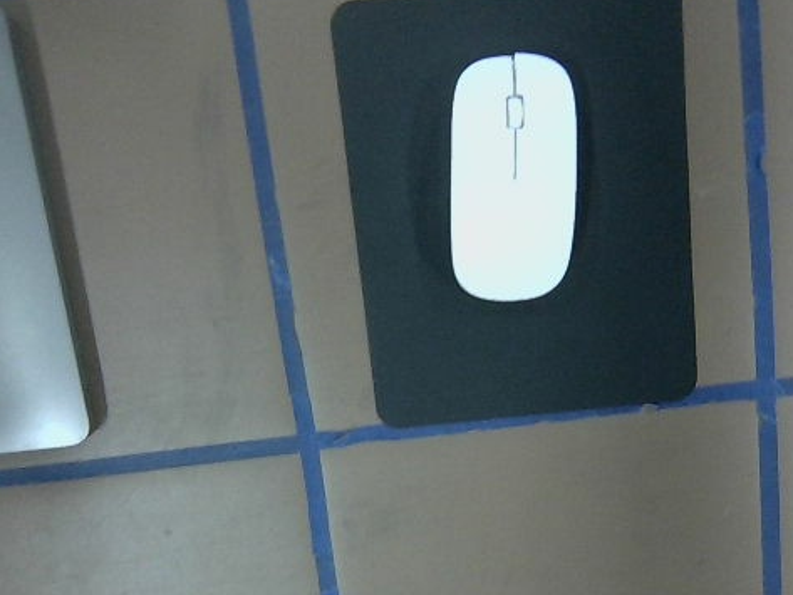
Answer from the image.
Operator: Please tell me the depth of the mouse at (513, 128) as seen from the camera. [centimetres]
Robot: 35.5 cm
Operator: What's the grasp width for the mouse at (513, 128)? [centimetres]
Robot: 5.8 cm
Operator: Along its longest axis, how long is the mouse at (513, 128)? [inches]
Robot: 4.4 in
